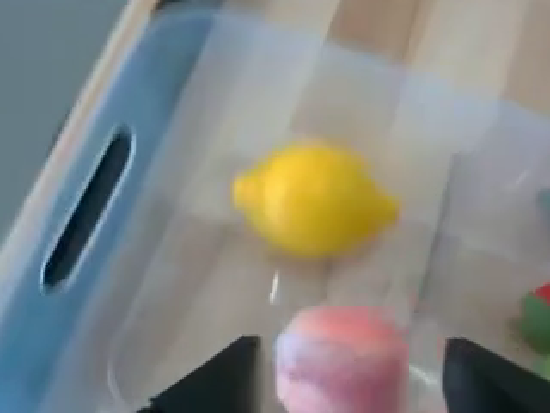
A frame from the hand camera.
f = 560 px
(1) Would the hand remain short of the yellow lemon at column 313, row 200 following a 4.2 cm forward move along its axis? Reply YES or NO.
Solution: YES
(2) How far should you strafe to line up with the yellow lemon at column 313, row 200? I need it in centimetres.
Solution: 0.7 cm to the left
(3) How far away from the viewer does the pink fruit at column 337, row 372 sit? I need it in centimetres.
Solution: 10.4 cm
(4) Left/right offset of the pink fruit at column 337, row 372 with respect to the end effector? I need it in centimetres.
Solution: 0.4 cm to the left
